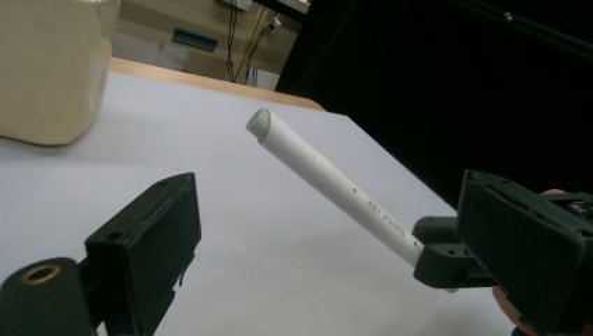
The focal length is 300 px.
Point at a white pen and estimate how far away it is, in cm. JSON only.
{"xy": [279, 139], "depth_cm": 11.5}
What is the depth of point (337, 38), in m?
1.422
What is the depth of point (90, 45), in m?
0.191
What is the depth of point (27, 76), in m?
0.182
